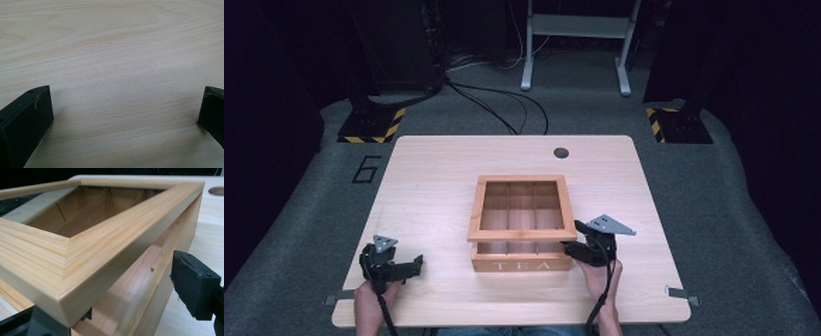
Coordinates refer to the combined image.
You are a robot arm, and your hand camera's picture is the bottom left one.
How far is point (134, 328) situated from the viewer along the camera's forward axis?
96mm

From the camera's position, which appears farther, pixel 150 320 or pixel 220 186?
pixel 220 186

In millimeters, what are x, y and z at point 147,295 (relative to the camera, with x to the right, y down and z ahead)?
(26, 32, 109)

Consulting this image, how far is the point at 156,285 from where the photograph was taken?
0.373ft

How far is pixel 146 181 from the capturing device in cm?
24.3

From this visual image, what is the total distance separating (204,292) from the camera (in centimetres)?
6.8

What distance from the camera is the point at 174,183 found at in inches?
8.33

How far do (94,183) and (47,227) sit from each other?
11.9cm

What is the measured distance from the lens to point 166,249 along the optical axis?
0.133 metres

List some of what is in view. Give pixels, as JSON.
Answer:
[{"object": "box wall", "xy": [138, 286]}, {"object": "lid", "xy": [89, 255]}]

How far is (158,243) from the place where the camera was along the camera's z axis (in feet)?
0.816

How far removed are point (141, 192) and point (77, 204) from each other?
131 millimetres

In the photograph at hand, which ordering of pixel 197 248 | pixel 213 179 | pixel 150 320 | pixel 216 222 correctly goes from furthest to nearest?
pixel 213 179 → pixel 216 222 → pixel 197 248 → pixel 150 320

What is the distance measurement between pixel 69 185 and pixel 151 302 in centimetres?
26.6

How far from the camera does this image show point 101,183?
279 millimetres

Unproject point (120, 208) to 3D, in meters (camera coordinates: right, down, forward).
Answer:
(0.017, -0.082, 0.285)

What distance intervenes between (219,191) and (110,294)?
13.41 inches

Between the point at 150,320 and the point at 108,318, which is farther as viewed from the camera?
the point at 108,318
